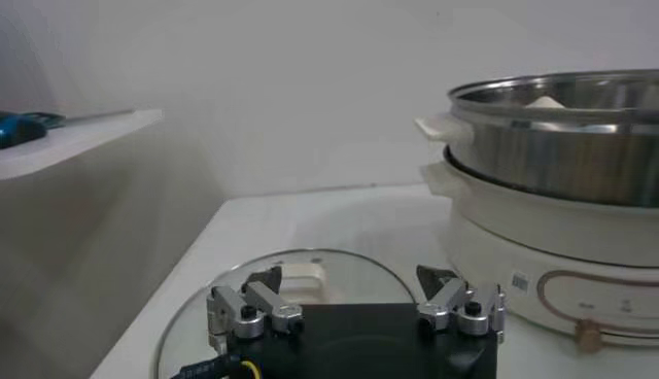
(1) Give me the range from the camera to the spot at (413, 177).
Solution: 726 millimetres
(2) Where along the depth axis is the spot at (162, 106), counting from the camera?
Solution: 674 millimetres
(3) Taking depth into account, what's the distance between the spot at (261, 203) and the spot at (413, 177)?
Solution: 327 millimetres
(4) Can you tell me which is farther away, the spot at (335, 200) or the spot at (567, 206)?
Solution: The spot at (335, 200)
